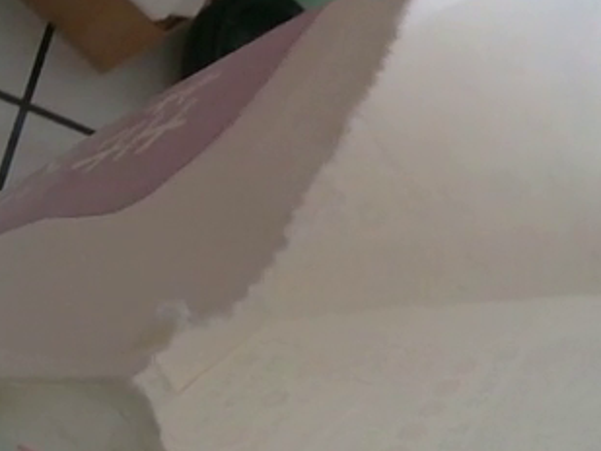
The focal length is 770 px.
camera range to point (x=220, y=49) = 37.0 centimetres.
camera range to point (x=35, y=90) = 33.7 centimetres.
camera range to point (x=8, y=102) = 32.9 centimetres.
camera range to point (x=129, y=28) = 32.3 centimetres.
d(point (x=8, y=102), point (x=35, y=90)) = 1.4 centimetres.
